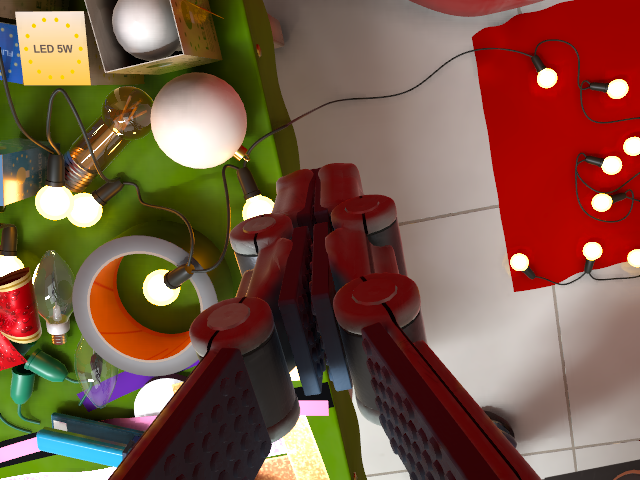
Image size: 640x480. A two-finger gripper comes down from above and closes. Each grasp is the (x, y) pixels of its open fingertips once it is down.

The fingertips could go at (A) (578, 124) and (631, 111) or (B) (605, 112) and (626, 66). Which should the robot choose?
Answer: B

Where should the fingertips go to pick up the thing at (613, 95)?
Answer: [[602, 64], [615, 114]]

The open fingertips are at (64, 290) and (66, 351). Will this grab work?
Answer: Yes

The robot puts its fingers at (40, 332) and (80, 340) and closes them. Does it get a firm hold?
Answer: No

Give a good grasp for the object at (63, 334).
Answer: [[43, 315], [83, 326]]

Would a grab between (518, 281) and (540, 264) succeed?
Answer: Yes

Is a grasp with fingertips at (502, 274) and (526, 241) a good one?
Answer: Yes

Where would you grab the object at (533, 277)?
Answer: [[506, 273], [533, 251]]

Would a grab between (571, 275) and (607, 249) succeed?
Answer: No

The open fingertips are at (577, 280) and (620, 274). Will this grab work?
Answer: No

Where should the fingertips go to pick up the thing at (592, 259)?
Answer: [[565, 257], [613, 254]]

